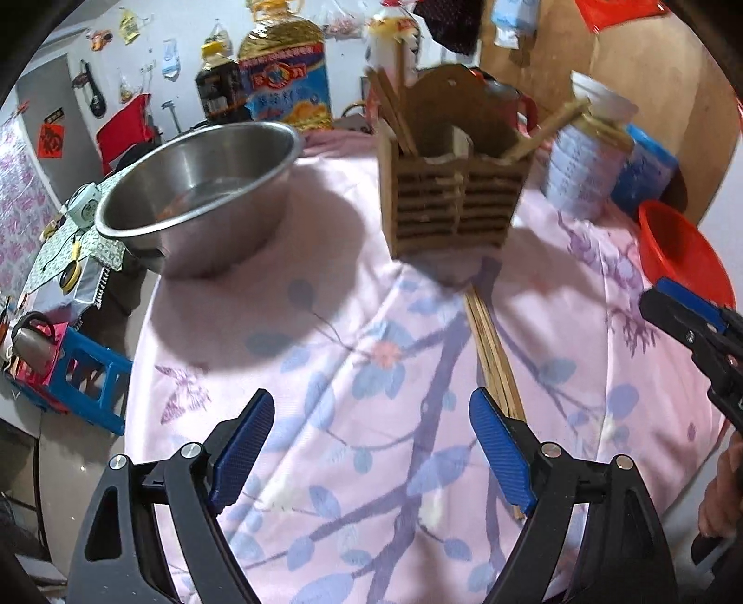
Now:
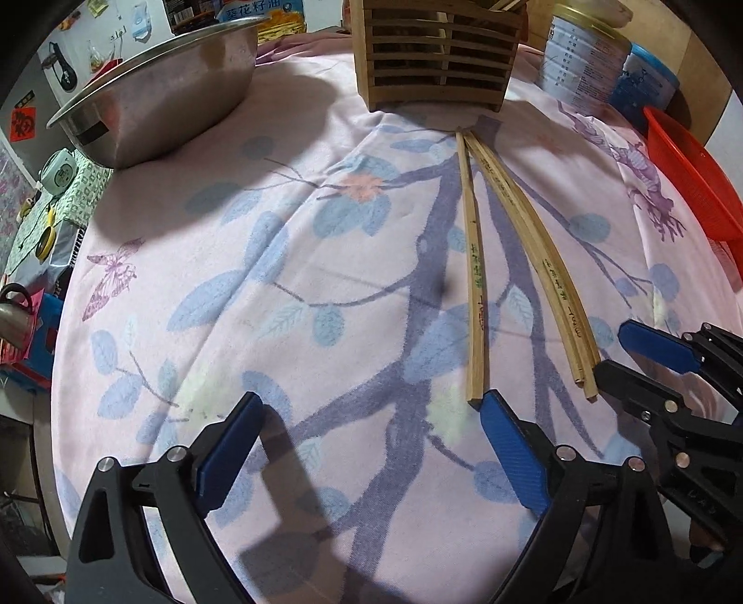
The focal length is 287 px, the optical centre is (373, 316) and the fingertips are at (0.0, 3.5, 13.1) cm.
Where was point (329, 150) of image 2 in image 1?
[360, 309]
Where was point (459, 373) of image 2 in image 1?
[440, 490]
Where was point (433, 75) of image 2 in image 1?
[446, 227]
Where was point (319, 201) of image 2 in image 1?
[355, 368]
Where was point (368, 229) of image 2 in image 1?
[389, 393]
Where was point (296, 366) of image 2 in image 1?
[342, 484]
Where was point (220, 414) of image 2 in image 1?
[294, 509]
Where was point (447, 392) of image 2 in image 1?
[432, 501]
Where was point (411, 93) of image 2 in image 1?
[426, 242]
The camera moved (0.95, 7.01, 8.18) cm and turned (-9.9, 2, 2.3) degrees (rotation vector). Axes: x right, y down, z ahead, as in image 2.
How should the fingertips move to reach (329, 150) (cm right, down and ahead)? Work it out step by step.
Match in image 1: (360, 309)
Lens distortion: too large to triangulate
Depth by eye ~ 18.2 cm
Right of the camera ~ -3.2 cm
Down from the camera ~ -12.1 cm
From the fingertips = (right, down, depth) - fingertips = (-3.2, -12.1, 18.2) - (0.0, 3.5, 13.1) = (-3.2, -15.6, 5.1) cm
Would the fingertips close on that exact spot? no
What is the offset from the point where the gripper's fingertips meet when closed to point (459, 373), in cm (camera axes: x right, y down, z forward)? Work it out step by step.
Match in image 1: (440, 490)
Lens distortion: too large to triangulate
Depth by eye ~ 12.1 cm
Right of the camera ~ 3.8 cm
Down from the camera ~ 2.5 cm
From the fingertips = (right, down, depth) - fingertips = (3.8, 2.5, 12.1) - (0.0, 3.5, 13.1) = (3.8, -1.0, -1.0) cm
Would the fingertips close on that exact spot? maybe
